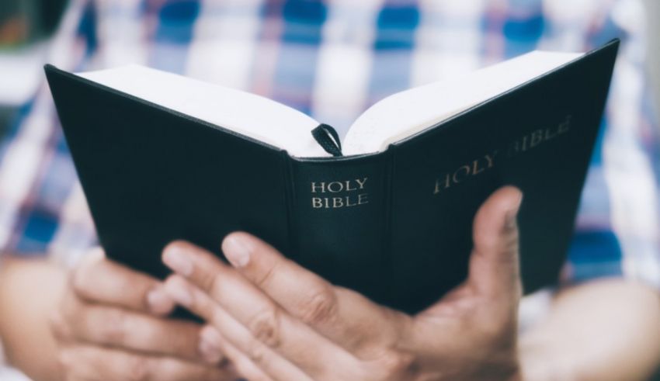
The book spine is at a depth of 32.8 centimeters.
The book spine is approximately 4.4 centimeters in width.
